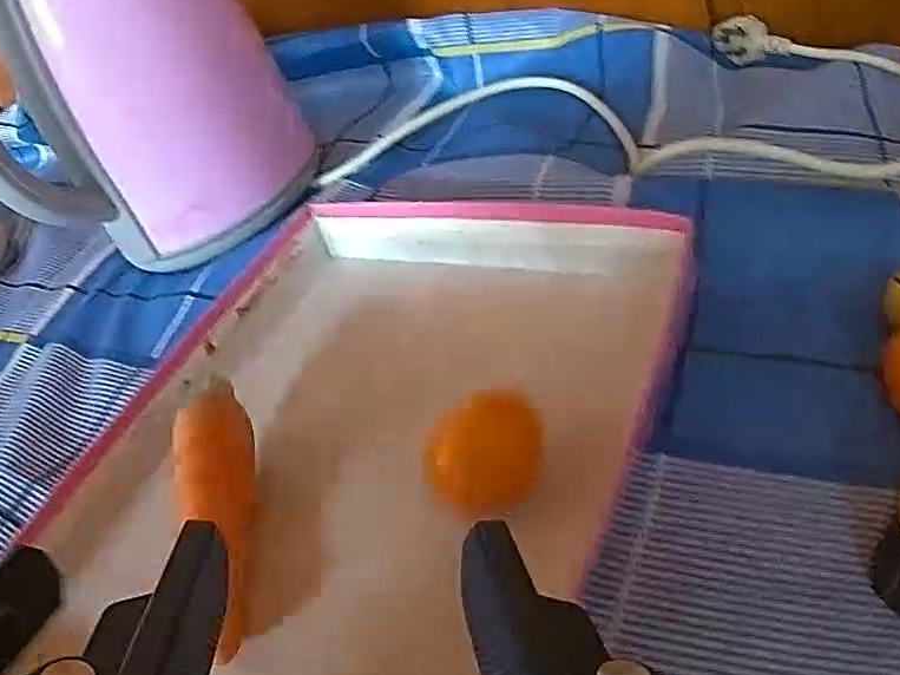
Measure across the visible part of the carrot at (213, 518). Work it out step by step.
True span ≈ 2.5 cm
Opposite edges: (178, 518), (254, 518)
Apparent span = 254 - 178 = 76 px
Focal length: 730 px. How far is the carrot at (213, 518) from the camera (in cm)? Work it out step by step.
Depth = focal length · true span / apparent span = 730 · 2.5 / 76 = 24.0 cm
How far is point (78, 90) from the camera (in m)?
0.346
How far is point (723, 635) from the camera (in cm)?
16.8
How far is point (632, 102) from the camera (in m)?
0.382
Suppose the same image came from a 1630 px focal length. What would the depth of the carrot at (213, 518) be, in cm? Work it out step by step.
Depth = focal length · true span / apparent span = 1630 · 2.5 / 76 = 53.6 cm
